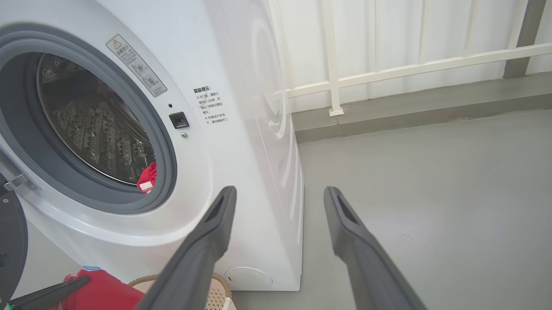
Judge whether pixel (249,289) lies more than 10 inches away from the camera. Reply YES or NO.
Answer: YES
What is the depth value of pixel (254,28)?
Answer: 13.9 inches
What's the camera depth reading for pixel (386,182)?
Answer: 28.4 inches
Who's closer to the camera, pixel (303,268) or pixel (286,273)?
Answer: pixel (286,273)
Say the depth of pixel (237,239).
Answer: 15.6 inches
what depth is pixel (399,132) at
Answer: 36.5 inches
